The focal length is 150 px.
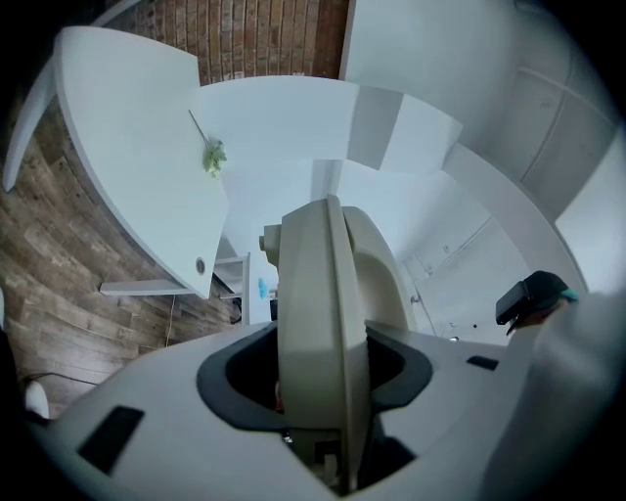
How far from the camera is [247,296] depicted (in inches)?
43.25

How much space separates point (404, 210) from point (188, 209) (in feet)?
5.058

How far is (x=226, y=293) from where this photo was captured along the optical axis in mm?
2131

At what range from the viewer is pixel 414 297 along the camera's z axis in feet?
6.521

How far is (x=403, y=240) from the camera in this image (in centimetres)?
166.6

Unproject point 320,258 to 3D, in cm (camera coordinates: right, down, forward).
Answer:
(0.5, 0.7, 9.8)

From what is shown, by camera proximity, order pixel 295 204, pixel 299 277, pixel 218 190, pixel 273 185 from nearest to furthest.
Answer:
pixel 299 277 → pixel 218 190 → pixel 273 185 → pixel 295 204

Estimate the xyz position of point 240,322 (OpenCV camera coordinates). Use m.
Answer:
(-1.281, 1.315, 2.309)

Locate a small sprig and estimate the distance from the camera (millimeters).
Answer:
(213, 157), 495 millimeters

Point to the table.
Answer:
(137,148)

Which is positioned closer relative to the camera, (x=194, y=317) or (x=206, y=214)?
(x=206, y=214)

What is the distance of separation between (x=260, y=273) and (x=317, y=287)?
1.642 meters

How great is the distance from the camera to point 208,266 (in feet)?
1.668

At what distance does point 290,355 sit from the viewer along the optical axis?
0.072 meters

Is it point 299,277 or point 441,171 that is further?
point 441,171

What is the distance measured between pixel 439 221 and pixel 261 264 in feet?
7.470

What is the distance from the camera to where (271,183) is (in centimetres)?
95.7

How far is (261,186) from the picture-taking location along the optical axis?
958 mm

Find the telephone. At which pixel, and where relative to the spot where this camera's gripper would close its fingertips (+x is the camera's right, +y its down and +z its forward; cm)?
(318,323), offset (-0.4, -1.0, -3.0)

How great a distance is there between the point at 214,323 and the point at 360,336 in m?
2.205
